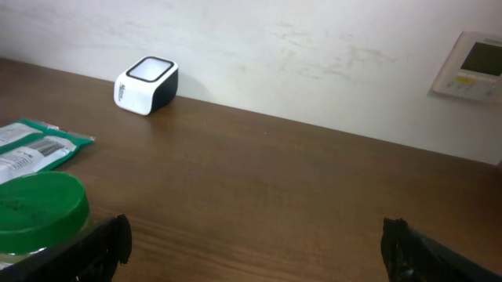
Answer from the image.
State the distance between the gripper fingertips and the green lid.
Approx. 7.3 inches
